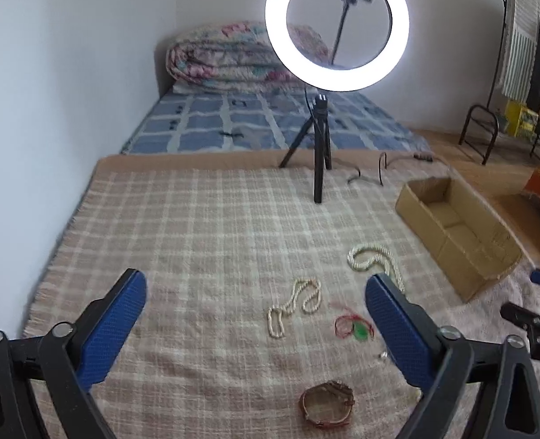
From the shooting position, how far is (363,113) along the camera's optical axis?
1.065 metres

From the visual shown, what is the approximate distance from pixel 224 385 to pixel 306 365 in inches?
3.81

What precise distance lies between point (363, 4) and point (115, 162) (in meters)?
1.702

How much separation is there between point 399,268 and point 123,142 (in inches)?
30.67

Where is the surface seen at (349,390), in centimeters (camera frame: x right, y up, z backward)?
(9.1, -19.3, -25.6)

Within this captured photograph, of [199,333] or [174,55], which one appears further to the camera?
[174,55]

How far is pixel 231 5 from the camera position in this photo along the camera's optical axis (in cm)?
120.8

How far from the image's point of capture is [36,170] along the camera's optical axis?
0.315 meters

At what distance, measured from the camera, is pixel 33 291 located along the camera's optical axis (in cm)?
29.8

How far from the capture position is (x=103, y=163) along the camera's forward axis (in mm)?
550

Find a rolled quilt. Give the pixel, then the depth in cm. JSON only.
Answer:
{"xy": [234, 58], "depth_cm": 102.7}

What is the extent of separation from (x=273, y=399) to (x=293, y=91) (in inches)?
47.77

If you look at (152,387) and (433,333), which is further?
(152,387)

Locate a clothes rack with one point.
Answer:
(532,63)

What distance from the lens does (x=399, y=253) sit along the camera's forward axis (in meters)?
0.433

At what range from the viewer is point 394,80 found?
1625 millimetres

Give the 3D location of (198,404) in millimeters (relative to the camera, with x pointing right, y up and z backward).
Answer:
(-74, -204, -242)

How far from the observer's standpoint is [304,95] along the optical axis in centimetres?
115.6

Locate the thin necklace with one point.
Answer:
(293, 294)

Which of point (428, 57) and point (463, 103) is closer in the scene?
point (428, 57)
